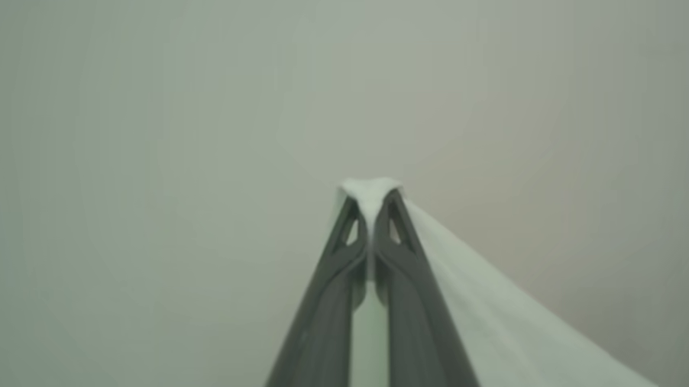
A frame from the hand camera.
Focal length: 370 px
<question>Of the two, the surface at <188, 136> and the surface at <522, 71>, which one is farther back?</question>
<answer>The surface at <522, 71> is further away.</answer>
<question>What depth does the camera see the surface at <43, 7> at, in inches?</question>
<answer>The camera is 12 in from the surface at <43, 7>.</answer>
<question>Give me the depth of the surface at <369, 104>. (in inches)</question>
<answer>I'd say 15 in.</answer>
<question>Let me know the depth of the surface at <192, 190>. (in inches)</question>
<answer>I'd say 14 in.</answer>
